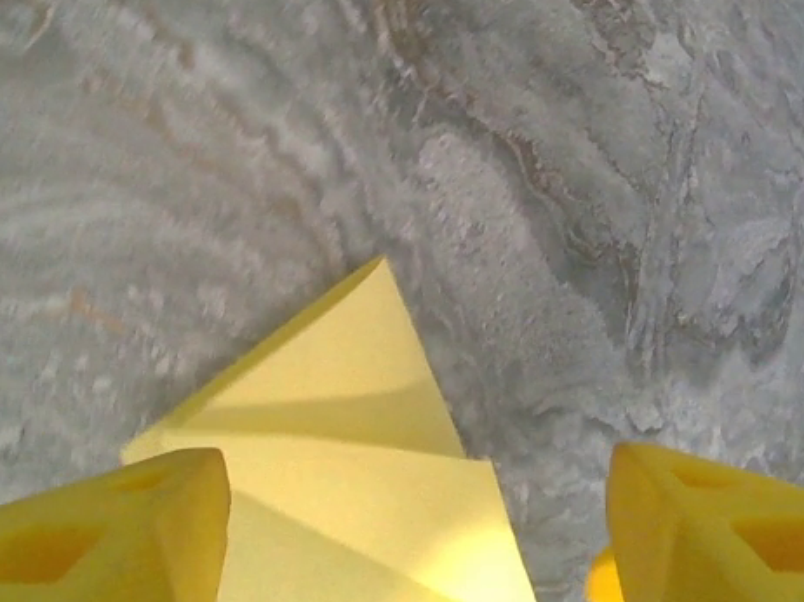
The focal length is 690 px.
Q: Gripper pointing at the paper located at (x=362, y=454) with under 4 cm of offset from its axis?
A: No.
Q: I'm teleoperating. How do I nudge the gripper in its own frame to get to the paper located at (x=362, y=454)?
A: 1.5 cm left, then 8.2 cm down, then 9.0 cm forward.
